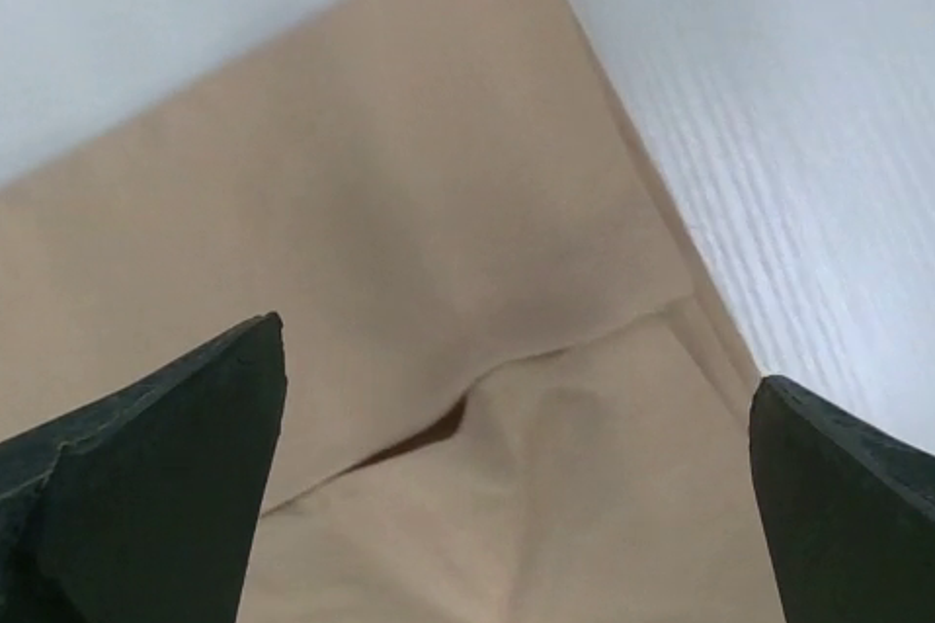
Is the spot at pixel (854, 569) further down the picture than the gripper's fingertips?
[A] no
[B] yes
B

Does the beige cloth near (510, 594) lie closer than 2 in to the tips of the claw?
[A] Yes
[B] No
B

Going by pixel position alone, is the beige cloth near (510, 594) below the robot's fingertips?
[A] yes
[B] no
A

